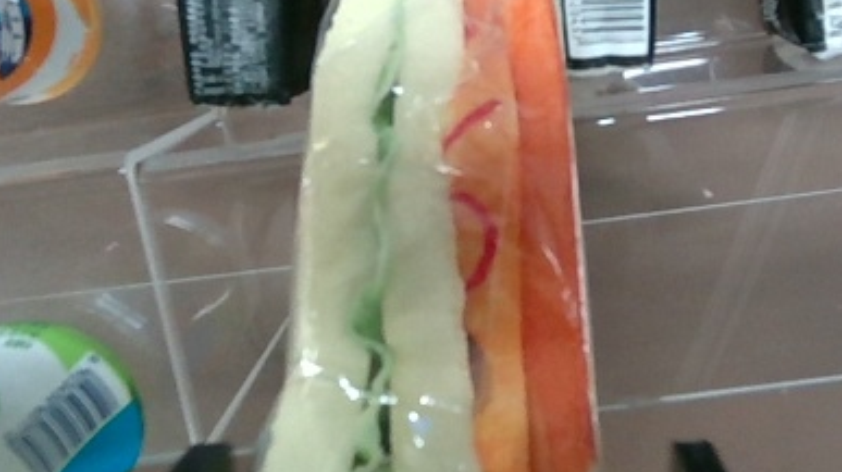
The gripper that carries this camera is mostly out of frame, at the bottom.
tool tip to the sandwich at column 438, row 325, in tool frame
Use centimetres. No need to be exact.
To get to the sandwich at column 438, row 325: 0 cm to the left, 3 cm up and 2 cm back.
